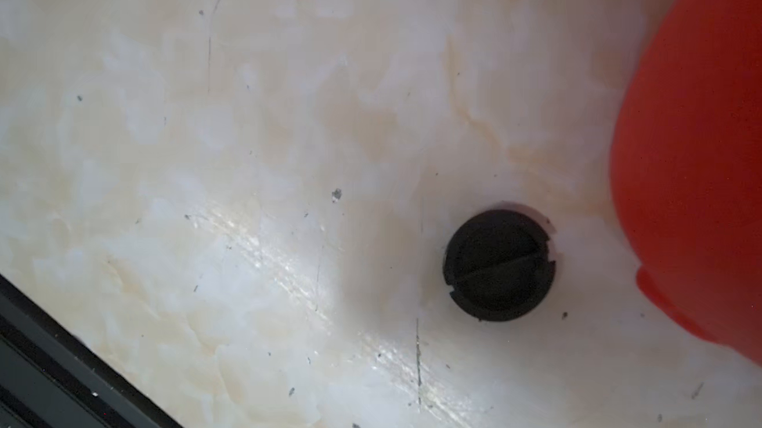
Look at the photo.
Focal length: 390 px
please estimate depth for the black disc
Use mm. Approx. 131 mm.
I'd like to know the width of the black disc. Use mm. Approx. 34 mm.
